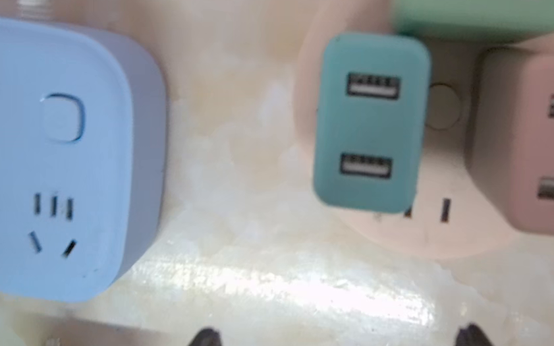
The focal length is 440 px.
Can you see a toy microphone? Nope
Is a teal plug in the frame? Yep
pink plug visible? Yep
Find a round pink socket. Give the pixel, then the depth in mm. (433, 236), 151 mm
